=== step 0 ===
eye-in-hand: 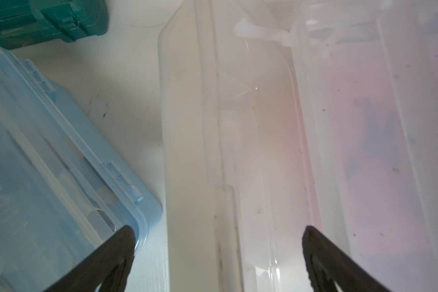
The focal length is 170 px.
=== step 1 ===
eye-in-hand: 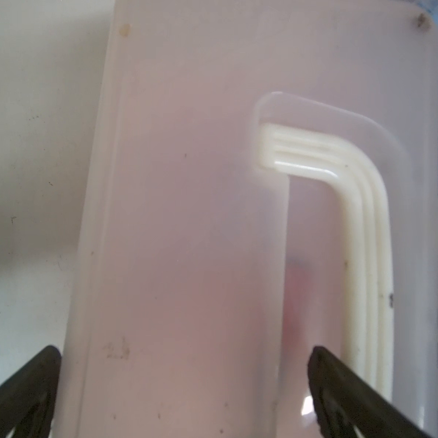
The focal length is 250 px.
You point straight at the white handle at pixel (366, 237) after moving 0.067 m right and 0.041 m up.
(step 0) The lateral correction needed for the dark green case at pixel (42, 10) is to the left.
